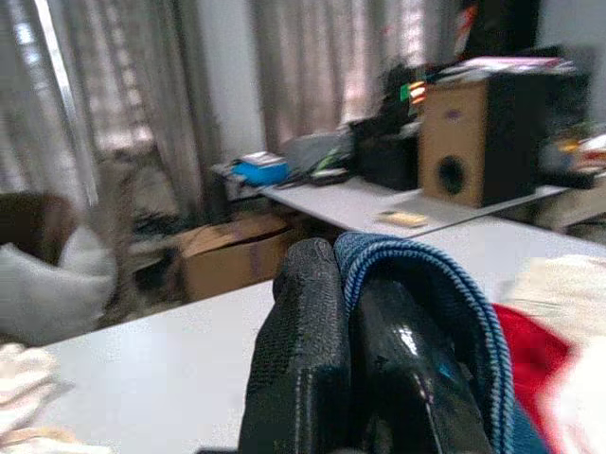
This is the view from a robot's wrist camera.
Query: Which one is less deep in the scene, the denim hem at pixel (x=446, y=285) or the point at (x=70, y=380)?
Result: It's the denim hem at pixel (x=446, y=285).
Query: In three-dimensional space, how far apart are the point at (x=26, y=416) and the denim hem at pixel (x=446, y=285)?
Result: I'd say 56.2 cm.
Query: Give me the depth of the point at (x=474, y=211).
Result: The depth is 101.6 cm.
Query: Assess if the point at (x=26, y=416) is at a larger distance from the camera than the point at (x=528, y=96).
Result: no
